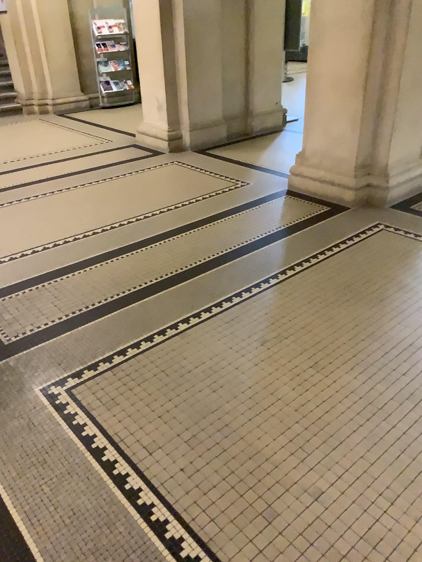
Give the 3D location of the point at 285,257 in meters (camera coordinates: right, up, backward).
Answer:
(0.51, 0.12, -3.17)

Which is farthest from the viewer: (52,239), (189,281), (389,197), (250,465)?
(389,197)

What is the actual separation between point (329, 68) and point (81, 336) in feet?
9.40

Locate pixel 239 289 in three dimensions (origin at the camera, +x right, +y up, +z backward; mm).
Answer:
(177, -89, -2797)

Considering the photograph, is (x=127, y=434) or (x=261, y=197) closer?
(x=127, y=434)

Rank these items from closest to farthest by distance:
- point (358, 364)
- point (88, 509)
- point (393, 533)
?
point (393, 533) → point (88, 509) → point (358, 364)

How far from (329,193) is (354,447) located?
2.71 meters

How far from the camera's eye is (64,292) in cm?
283

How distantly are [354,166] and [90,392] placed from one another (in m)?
2.90

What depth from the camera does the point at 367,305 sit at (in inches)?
102

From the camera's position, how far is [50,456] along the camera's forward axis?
1.77 meters

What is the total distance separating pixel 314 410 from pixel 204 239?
181 cm

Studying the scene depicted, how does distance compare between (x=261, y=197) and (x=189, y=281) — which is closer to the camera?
(x=189, y=281)

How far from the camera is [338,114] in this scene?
150 inches

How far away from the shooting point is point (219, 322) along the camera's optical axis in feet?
8.23

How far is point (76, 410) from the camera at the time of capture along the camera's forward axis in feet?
6.43

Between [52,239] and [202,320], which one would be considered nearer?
[202,320]

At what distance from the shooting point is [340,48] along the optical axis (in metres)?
3.59

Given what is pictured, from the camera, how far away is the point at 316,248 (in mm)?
3277

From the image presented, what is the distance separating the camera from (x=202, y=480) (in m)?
1.65

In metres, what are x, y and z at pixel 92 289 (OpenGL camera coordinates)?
(-0.72, -0.09, -2.85)

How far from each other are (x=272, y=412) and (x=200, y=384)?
1.16 ft

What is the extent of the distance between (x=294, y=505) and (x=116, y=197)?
3346mm
